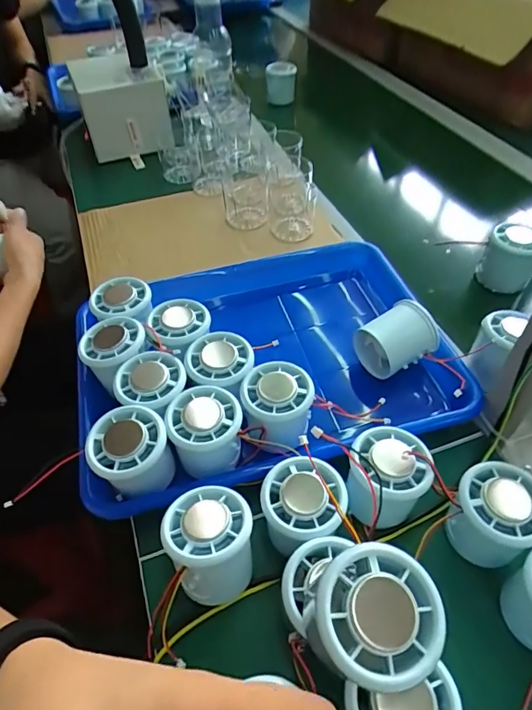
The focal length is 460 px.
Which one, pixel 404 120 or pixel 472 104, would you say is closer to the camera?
pixel 472 104

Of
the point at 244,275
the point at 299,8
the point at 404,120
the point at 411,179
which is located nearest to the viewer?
the point at 244,275

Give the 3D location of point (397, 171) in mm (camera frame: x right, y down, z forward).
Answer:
(358, -498, 1253)

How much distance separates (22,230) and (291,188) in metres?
0.363

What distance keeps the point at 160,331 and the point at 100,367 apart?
0.059 metres

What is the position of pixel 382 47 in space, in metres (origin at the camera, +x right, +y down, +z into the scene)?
(0.253, -0.671, 1.004)

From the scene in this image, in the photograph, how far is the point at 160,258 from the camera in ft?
2.551

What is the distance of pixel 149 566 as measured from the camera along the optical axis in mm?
336

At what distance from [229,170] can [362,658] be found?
2.168ft

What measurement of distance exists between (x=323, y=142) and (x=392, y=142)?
180mm

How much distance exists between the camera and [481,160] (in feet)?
4.079

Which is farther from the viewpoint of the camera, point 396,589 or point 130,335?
point 130,335

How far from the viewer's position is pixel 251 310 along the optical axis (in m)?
0.524

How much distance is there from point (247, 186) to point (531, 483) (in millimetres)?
536

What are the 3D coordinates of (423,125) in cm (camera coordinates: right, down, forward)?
(39.6, -57.7, 115.9)

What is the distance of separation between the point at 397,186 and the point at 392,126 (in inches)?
7.54

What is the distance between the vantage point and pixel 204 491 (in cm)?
31.0

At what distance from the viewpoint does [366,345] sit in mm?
437

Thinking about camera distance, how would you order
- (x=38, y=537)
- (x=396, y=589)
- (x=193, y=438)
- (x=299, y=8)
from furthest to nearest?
(x=299, y=8) > (x=38, y=537) > (x=193, y=438) > (x=396, y=589)

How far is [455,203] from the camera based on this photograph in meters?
1.398

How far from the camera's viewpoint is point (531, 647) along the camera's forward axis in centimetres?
29.0

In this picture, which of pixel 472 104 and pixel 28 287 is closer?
pixel 28 287

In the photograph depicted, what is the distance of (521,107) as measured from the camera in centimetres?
79.9
